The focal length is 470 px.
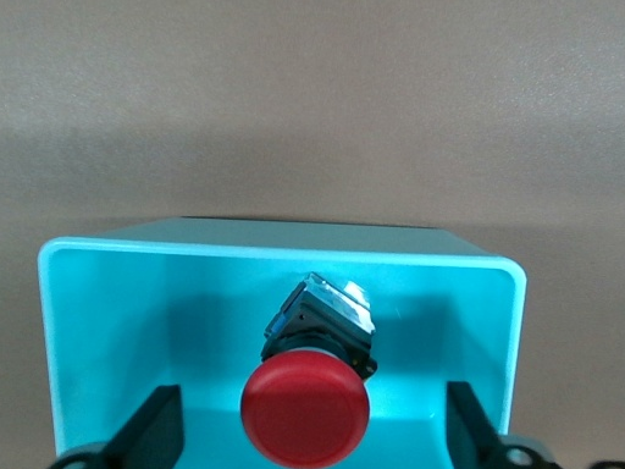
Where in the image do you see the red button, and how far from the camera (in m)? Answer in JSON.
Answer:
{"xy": [305, 410], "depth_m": 0.137}

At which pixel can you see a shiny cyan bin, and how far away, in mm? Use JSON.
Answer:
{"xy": [507, 324], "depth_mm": 141}

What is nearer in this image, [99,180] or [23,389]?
[99,180]

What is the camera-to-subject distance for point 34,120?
0.209m

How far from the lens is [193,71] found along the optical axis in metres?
0.198

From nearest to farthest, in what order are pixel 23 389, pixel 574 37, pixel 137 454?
pixel 137 454 < pixel 574 37 < pixel 23 389

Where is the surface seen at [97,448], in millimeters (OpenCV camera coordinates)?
(-60, 60, 137)

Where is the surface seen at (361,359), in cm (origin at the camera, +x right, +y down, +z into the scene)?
(1.7, 4.2, 16.1)

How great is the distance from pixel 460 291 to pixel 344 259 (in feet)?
0.264

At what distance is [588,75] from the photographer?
183mm

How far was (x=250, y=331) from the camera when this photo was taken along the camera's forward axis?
0.220m

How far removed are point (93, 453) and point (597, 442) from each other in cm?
22.0

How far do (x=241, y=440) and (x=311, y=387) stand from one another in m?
0.095

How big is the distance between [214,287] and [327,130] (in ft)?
0.282

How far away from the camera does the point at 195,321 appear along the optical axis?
220 mm

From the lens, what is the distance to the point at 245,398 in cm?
14.0

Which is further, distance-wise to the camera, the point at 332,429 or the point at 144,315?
the point at 144,315

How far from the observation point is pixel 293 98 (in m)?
0.196

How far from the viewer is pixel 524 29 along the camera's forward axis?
18.2 cm
